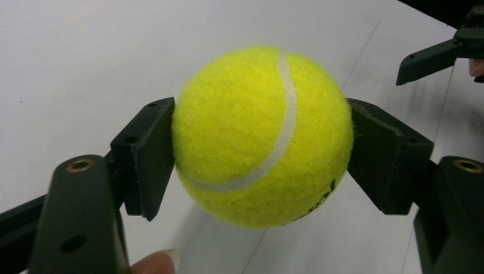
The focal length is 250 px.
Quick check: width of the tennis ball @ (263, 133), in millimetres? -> Approximately 65 mm
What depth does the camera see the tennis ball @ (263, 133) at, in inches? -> Approximately 3.0 in
